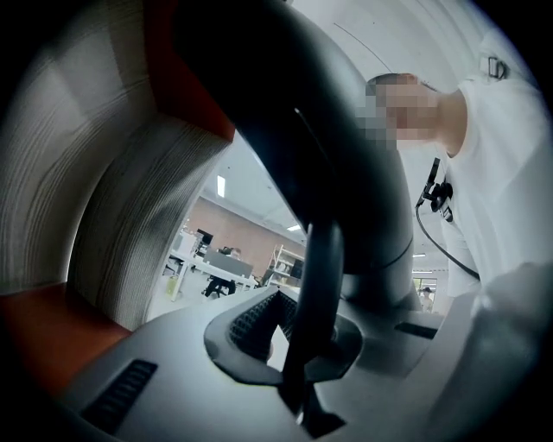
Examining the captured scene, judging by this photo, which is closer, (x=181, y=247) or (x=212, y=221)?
(x=181, y=247)

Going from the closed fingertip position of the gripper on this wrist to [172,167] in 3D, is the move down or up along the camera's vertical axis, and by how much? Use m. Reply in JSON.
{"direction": "up", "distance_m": 0.116}

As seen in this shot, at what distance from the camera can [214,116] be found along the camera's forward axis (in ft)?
0.379

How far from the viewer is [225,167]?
2.906m

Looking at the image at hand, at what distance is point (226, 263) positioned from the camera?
200.2 cm

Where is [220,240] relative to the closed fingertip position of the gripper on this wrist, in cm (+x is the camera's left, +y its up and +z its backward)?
(178.4, -53.8, -391.7)

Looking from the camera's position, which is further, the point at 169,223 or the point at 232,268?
the point at 232,268

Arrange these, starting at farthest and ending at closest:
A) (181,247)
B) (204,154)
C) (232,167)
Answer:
(232,167), (181,247), (204,154)

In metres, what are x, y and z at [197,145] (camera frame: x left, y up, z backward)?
(0.097, 0.095, -0.134)

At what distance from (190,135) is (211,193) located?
15.065 ft

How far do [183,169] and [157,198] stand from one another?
0.044 metres

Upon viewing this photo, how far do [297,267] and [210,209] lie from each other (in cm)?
380.0

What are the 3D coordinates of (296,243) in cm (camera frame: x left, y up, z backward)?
(-84.2, -87.5, -517.5)

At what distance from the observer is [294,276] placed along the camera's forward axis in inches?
187.12

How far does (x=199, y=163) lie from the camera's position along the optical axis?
0.443ft

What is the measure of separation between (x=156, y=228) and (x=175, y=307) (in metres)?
2.211

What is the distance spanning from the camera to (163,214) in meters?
0.114

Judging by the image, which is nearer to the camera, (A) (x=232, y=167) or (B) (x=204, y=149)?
(B) (x=204, y=149)

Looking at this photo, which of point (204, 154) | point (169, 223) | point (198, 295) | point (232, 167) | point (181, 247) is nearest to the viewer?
point (169, 223)

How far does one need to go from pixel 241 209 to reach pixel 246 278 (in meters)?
2.904

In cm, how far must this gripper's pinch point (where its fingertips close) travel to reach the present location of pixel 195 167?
15.8

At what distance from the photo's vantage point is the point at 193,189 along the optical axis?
5.14 inches

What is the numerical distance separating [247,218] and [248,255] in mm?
1237

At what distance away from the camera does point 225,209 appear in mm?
4277

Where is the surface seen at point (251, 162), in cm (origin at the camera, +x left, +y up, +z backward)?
(49.2, 122.7, -253.7)

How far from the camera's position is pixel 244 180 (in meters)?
3.189
